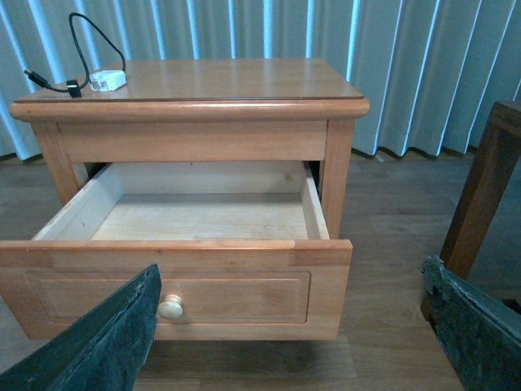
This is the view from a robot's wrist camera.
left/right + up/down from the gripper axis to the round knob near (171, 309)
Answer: You'd move 10.0 centimetres to the left and 19.2 centimetres down.
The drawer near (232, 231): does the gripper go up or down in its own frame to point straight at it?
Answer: For pointing at the drawer near (232, 231), the required vertical shift in the gripper frame is down.
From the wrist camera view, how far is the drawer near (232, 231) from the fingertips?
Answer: 40.8 centimetres away.
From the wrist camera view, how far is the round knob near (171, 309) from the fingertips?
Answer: 26.4 centimetres away.
